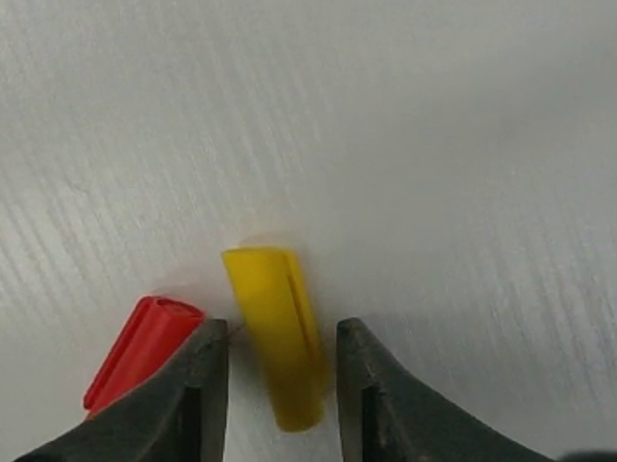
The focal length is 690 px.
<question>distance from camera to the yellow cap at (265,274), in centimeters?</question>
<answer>around 14.4 cm</answer>
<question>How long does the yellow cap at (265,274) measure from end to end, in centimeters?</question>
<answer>around 4.2 cm</answer>
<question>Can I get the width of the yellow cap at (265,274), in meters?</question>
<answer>around 0.014 m</answer>
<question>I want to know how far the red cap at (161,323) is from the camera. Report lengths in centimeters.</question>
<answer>around 14.6 cm</answer>
